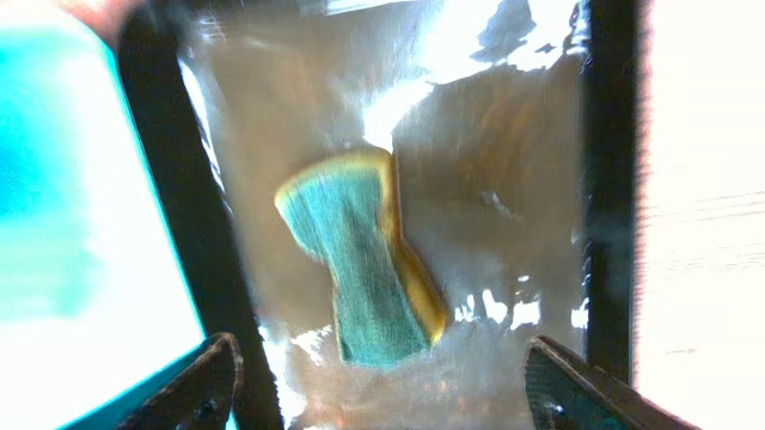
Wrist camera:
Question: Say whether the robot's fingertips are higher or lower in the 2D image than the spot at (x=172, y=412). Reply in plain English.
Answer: The robot's fingertips are higher in the 2D image.

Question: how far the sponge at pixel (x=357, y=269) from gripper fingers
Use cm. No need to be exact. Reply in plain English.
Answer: The straight-line distance between the gripper tips and the sponge at pixel (x=357, y=269) is 8 cm.

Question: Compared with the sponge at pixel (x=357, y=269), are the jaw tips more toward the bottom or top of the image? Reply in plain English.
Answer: The jaw tips are nearer the bottom of the image than the sponge at pixel (x=357, y=269).

